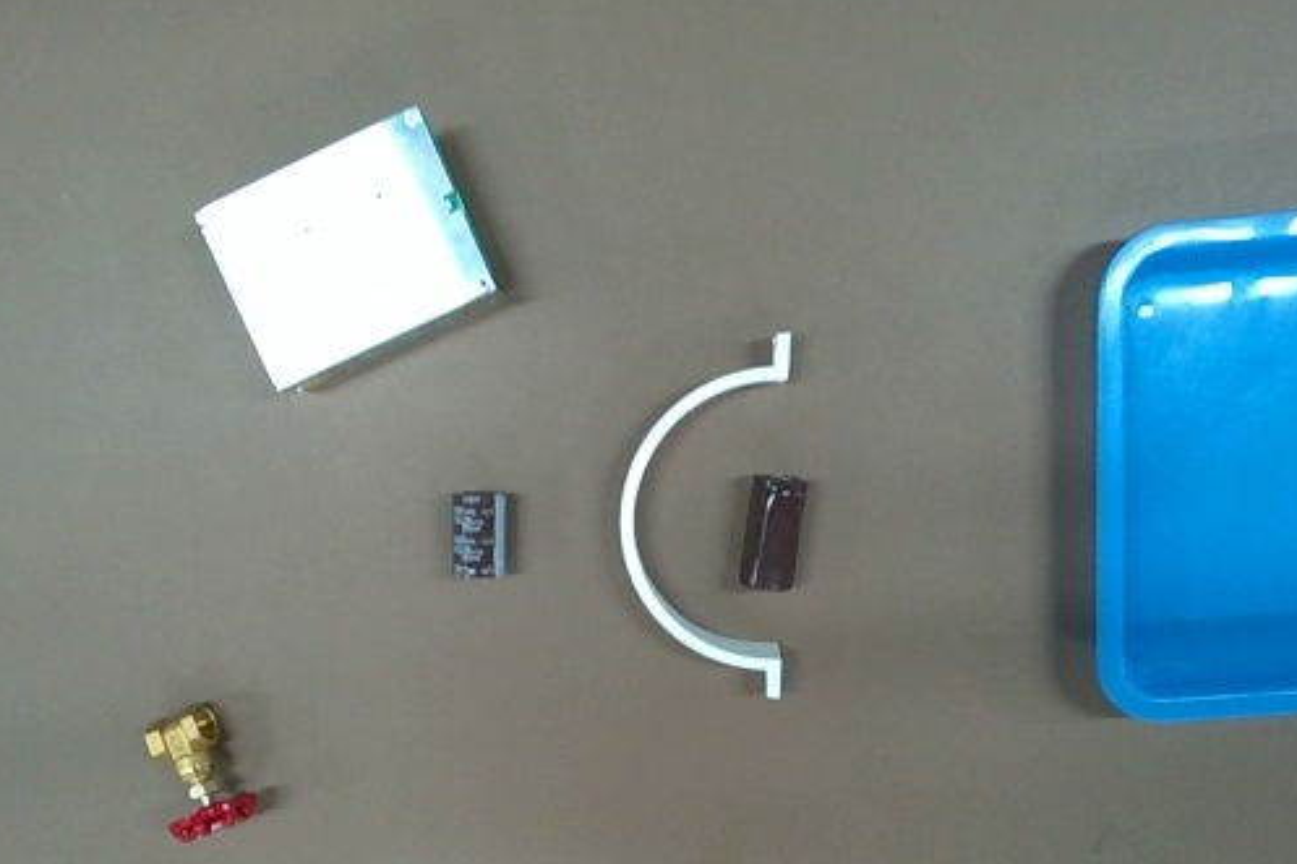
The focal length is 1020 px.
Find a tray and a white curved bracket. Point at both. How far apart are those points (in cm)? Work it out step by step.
Tray: pixel (1264, 340), depth ~ 54.1 cm
White curved bracket: pixel (747, 653), depth ~ 56.7 cm
Gap across the image ~ 32.5 cm
Depth gap = 56.7 - 54.1 = 2.6 cm
Distance = sqrt(gap across the image**2 + depth gap**2) = sqrt(32.5**2 + 2.6**2) = 32.6 cm
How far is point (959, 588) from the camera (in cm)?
57.7
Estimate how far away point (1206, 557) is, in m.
0.56
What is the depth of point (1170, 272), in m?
0.54
